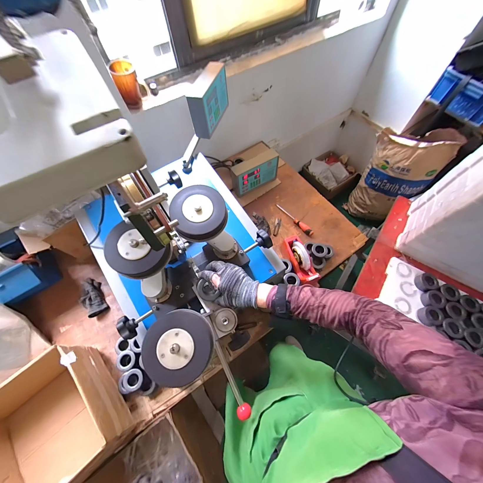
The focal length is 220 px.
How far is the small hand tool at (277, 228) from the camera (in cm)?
99.2
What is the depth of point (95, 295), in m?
0.83
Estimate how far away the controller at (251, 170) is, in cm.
102.0
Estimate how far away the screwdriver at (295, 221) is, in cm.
98.8
